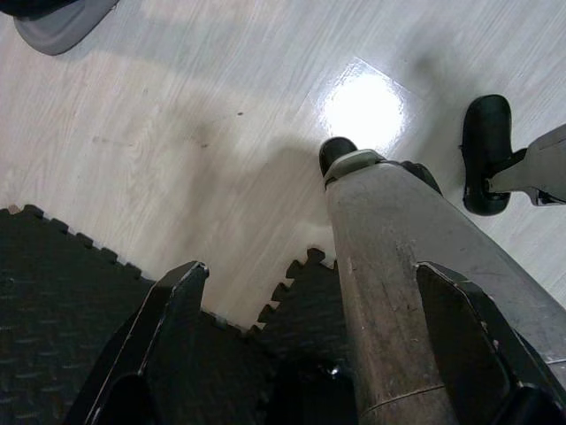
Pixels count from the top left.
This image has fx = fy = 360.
The additional distance from the camera to the spot at pixel x=380, y=278, beyond the spot at pixel x=513, y=341, is 2.4 in.
The image puts the spot at pixel x=13, y=320 at a depth of 15.1 in.
Measured from the camera, the spot at pixel x=227, y=265 is 24.7 in away.
The distance from the camera to the spot at pixel x=58, y=312 is 17.1 in.
From the viewpoint, the spot at pixel x=264, y=220 is farther than the spot at pixel x=498, y=354 by approximately 21.1 in.
